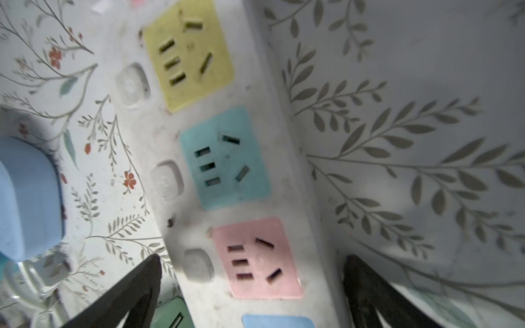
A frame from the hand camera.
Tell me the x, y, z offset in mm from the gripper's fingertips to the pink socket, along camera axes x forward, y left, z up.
[-18, -3, 12]
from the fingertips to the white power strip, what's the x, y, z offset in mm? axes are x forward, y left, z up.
[-24, -11, 36]
